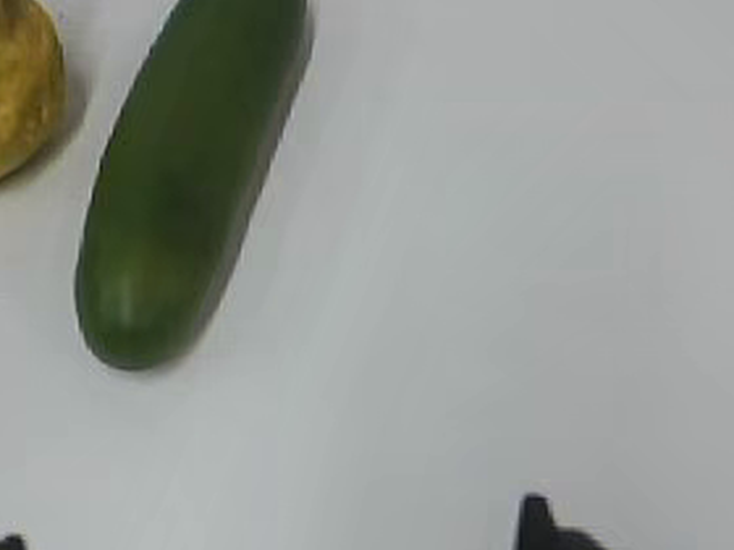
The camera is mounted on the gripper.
**Question:** is pixel <446, 354> further away than 30 inches from cam
Format: JSON
**Answer:** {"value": false}

**Question:** For this photo, is pixel <328, 546> or pixel <562, 310> closer to the camera? Format: JSON
**Answer:** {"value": "pixel <328, 546>"}

**Question:** Does pixel <378, 263> sit beyond the 30 inches mark from the camera? Format: JSON
**Answer:** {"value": false}

**Question:** How distant is pixel <446, 354> from pixel <328, 546>? Measure in inches. Format: JSON
**Answer:** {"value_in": 3.0}

**Question:** Relative to the camera, is pixel <677, 208> farther off than pixel <145, 527>? Format: JSON
**Answer:** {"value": true}

**Question:** Depth reading at pixel <32, 119>? Measure in inches. Format: JSON
**Answer:** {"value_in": 16.4}

